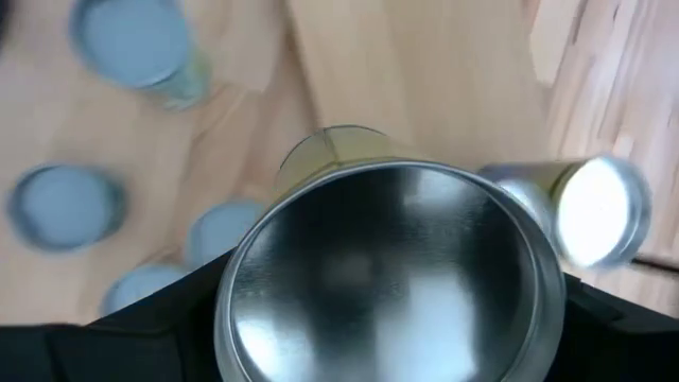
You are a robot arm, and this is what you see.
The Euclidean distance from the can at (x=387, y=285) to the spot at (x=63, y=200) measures 26.8 cm.
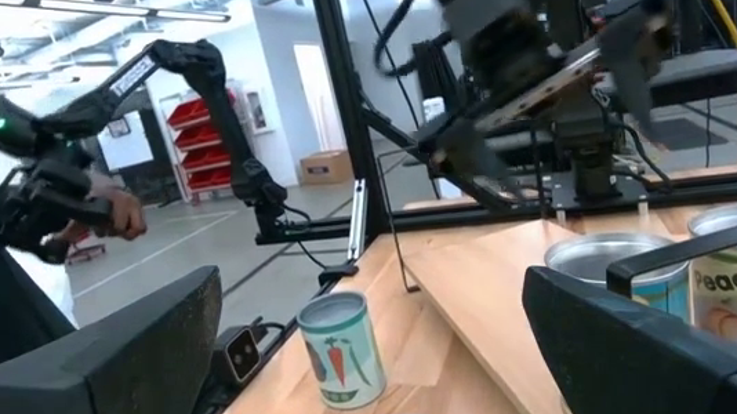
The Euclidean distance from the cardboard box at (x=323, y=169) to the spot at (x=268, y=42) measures 157.1 cm.
